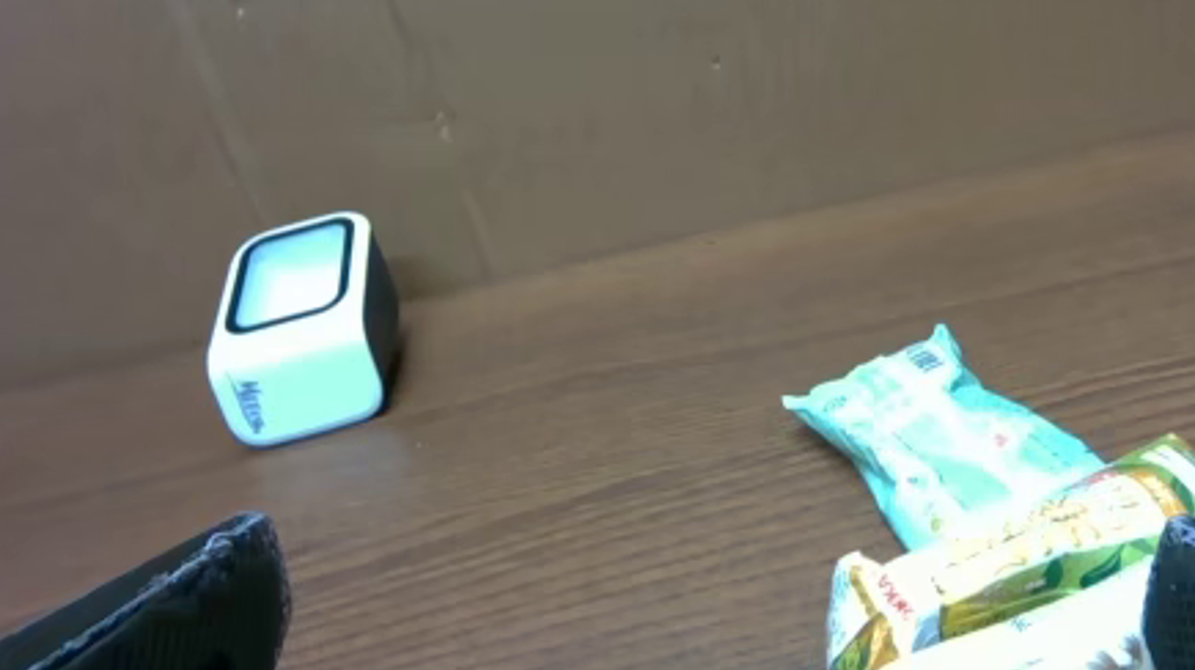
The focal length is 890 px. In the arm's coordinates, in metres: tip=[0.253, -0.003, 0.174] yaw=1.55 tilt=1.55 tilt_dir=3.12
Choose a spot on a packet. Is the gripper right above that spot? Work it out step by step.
Packet: pixel (918, 599)
Going straight down, the gripper lands: below the picture
Error right in the picture ≈ 0.028 m
Error up in the picture ≈ 0.114 m
Picture right, in the arm's axes = (cos(yaw), sin(yaw)) = (cos(1.55), sin(1.55)) = (0.021, 1.000)
Picture up, in the arm's axes = (-sin(yaw), cos(yaw)) = (-1.000, 0.021)
Move = error right · picture right + error up · picture up = 0.028 · (0.021, 1.000) + 0.114 · (-1.000, 0.021) = (-0.113, 0.030) m
New position = tip + move = (0.253, -0.003) + (-0.113, 0.030) = (0.140, 0.027) m
Length of the move = √((-0.113)² + 0.030²) = 0.117 m
Lined up (within 0.02 m)? 0.117 ≥ 0.02, so no
